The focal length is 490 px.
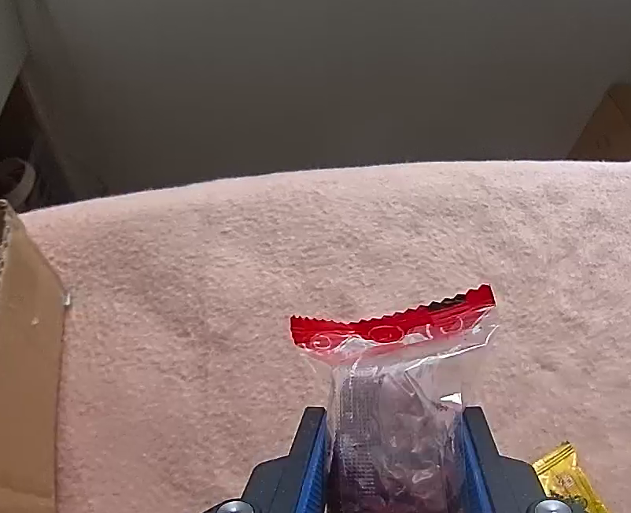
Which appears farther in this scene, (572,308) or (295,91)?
(295,91)

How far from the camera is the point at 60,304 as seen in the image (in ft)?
0.643

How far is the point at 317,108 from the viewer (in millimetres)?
736

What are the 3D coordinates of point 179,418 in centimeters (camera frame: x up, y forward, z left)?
(-6.2, 17.9, 5.5)

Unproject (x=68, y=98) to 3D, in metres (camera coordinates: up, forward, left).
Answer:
(0.232, 0.618, 0.368)

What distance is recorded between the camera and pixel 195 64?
0.623 metres

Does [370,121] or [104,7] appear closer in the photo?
[104,7]

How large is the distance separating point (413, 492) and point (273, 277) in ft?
0.450

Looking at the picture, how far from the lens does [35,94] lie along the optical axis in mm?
595

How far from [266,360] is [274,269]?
0.140 feet

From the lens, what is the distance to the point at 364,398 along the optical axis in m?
0.100

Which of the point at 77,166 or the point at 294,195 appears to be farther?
the point at 77,166

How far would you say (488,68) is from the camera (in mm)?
701

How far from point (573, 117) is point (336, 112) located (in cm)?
46.5

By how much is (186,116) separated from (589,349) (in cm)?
65.1

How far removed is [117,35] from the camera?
21.91 inches

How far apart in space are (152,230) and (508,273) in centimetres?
17.1

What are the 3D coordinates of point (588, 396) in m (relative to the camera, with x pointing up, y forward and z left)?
(-0.062, 0.186, -0.122)

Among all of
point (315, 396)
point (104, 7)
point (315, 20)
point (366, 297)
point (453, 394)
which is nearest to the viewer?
point (453, 394)

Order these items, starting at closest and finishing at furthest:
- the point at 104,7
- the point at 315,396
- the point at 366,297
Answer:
the point at 315,396 < the point at 366,297 < the point at 104,7

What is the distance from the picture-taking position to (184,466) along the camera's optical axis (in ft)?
0.555

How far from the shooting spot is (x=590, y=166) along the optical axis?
0.869ft

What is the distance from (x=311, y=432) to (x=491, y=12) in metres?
0.686
